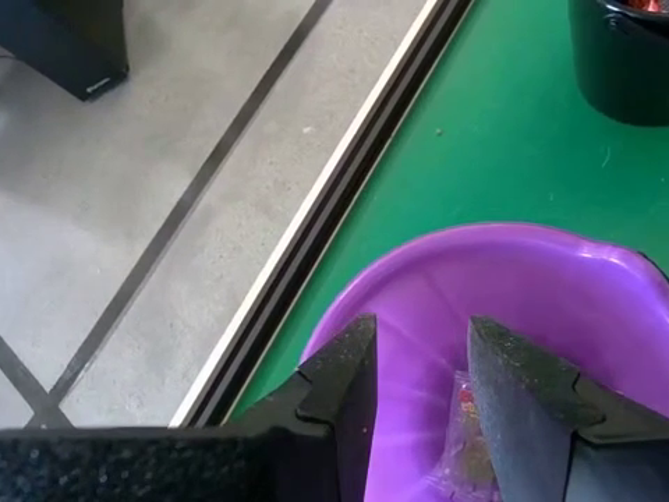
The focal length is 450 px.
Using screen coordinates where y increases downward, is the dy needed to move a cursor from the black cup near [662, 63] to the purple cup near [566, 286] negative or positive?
Positive
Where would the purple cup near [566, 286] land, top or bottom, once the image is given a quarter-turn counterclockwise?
Top
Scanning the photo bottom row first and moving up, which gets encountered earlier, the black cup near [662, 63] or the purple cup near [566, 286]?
The purple cup
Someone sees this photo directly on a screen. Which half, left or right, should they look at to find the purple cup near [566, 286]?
Right
